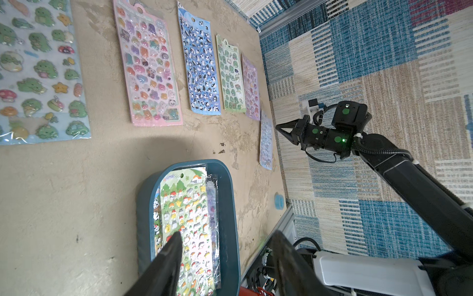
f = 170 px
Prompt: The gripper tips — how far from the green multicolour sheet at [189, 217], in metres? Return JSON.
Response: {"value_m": 0.215}

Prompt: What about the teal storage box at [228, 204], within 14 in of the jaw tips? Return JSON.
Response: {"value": true}

